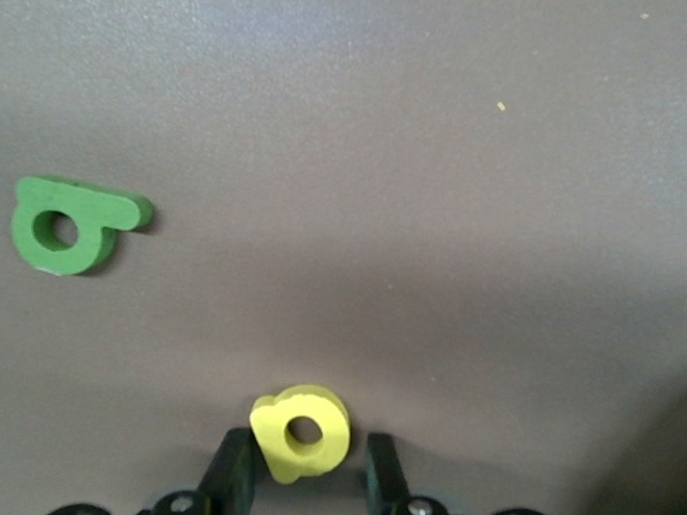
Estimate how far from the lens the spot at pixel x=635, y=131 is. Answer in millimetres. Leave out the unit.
138
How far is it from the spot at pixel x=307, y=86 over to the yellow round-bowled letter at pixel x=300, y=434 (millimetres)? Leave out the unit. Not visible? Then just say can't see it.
95
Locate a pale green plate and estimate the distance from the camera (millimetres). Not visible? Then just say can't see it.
can't see it
